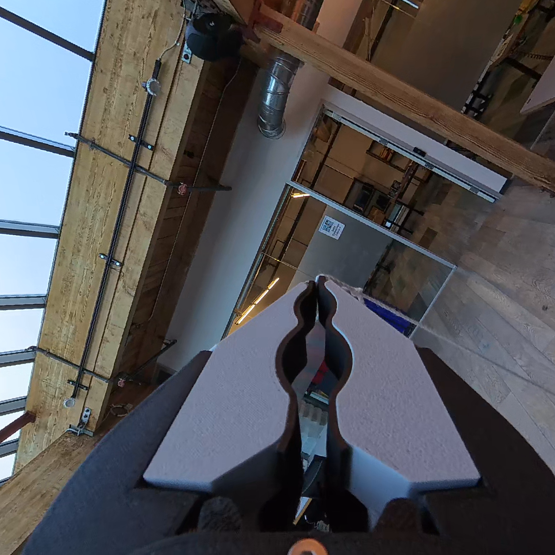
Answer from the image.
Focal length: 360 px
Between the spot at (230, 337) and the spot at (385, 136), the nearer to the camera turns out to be the spot at (230, 337).
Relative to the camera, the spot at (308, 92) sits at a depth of 4.3 meters.
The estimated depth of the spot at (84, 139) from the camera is 3.6 meters.
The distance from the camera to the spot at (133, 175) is 3.6 meters.
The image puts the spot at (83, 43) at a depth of 3.5 meters.
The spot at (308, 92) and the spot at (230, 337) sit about 4.7 meters from each other.
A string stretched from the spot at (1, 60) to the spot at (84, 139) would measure 0.7 meters.
